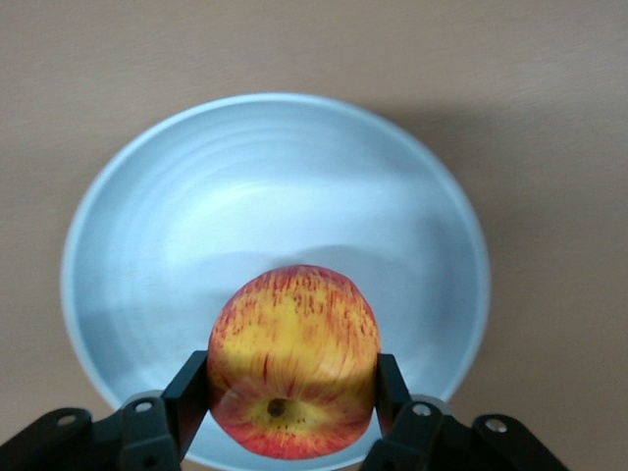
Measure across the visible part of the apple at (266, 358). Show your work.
Real span ≈ 6.0 cm
Edge pixels: (208, 352), (374, 370)
Span in the image = √((374 − 208)² + (370 − 352)²) = 167 px
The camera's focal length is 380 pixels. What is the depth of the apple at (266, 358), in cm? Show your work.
Distance from the camera = focal length × real span ÷ span in the image = 380 × 6.0 ÷ 167 = 13.7 cm
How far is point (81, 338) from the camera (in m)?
0.184
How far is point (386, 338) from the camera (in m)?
0.205
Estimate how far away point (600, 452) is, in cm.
24.5
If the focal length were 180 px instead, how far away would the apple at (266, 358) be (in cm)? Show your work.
Distance from the camera = focal length × real span ÷ span in the image = 180 × 6.0 ÷ 167 = 6.5 cm
